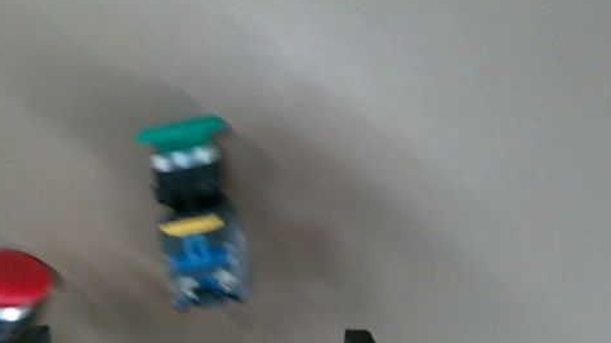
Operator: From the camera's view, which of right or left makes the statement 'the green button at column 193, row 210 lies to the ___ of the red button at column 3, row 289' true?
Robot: right
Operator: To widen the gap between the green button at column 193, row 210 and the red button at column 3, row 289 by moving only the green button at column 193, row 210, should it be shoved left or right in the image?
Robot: right
